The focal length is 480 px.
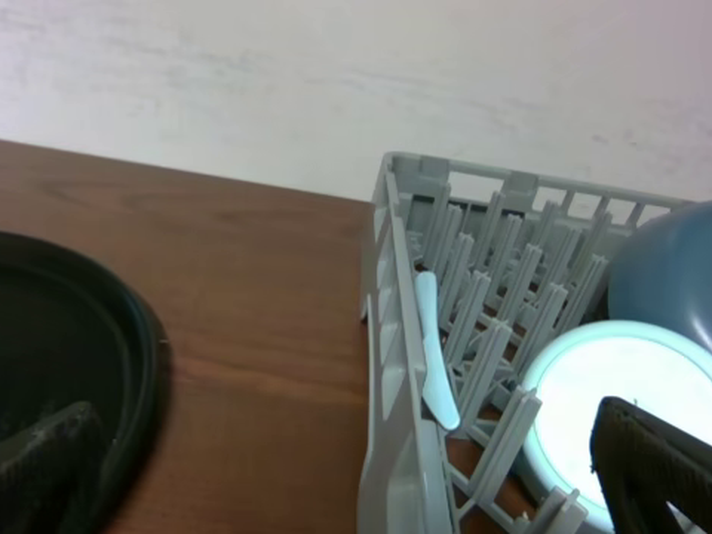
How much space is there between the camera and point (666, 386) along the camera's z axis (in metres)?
0.23

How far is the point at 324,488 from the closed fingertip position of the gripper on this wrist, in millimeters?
197

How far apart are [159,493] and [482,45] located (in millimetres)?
517

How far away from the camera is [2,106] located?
1.872ft

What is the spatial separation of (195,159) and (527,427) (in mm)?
509

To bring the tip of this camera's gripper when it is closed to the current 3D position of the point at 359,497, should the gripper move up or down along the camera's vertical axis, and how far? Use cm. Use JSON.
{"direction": "down", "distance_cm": 9.2}

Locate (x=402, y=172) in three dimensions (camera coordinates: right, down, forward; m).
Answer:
(0.046, -0.094, 0.480)

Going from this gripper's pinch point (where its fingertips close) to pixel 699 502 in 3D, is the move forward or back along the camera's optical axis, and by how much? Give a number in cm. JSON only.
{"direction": "back", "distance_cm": 2.8}

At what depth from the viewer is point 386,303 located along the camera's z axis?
30.5cm

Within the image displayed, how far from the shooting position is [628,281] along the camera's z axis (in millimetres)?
325

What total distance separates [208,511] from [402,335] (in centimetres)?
13.5

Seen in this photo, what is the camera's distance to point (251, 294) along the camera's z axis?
411mm

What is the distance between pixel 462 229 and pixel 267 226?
0.674ft

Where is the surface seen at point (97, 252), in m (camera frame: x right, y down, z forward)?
(-0.231, -0.013, 0.423)

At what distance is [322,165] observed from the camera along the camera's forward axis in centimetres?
59.8

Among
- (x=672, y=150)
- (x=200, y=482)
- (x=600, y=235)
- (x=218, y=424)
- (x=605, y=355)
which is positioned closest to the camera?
(x=605, y=355)

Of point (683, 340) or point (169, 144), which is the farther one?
point (169, 144)

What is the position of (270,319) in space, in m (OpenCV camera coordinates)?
(-0.069, 0.042, 0.388)

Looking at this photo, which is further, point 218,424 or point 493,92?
point 493,92

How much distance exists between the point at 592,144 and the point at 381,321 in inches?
16.89

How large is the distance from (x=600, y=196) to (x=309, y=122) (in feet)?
1.12

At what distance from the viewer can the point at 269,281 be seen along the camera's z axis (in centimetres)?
43.3

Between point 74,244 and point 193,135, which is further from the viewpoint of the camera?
point 193,135

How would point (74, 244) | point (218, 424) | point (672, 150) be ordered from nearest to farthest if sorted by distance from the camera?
point (218, 424), point (74, 244), point (672, 150)

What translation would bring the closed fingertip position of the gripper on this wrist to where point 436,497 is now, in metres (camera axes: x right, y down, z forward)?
(0.029, 0.044, 0.068)

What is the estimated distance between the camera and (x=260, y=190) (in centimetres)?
59.3

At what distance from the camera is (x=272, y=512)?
252 millimetres
